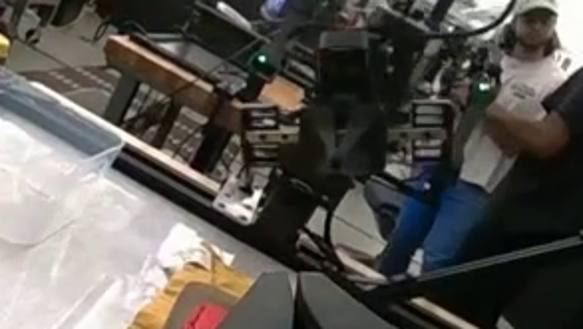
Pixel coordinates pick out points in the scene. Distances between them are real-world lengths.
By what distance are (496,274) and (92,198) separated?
462 millimetres

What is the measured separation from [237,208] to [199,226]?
0.268ft

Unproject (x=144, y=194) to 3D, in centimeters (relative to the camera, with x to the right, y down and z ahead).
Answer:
(-16.9, 3.4, 72.6)

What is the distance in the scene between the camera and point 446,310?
33.97 inches

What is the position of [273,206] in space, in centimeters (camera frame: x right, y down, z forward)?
(-2.3, 5.0, 76.2)

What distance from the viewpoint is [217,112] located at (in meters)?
1.83

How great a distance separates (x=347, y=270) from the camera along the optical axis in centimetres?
79.8

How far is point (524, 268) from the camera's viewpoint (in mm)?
751

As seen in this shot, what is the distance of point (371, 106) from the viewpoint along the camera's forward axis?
1.803ft

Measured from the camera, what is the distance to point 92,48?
15.039ft

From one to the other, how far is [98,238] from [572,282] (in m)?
0.56

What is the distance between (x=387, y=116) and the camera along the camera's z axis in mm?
561

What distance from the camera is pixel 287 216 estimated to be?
76.2 centimetres

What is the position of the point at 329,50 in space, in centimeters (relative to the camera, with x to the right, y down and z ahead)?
(3.1, -9.7, 56.3)

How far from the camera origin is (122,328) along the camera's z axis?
455mm
